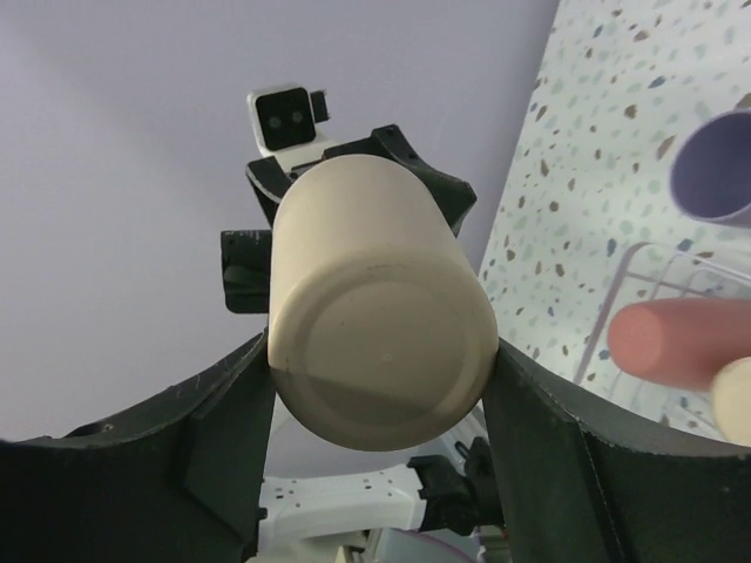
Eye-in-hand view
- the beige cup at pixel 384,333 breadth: 0.057 metres
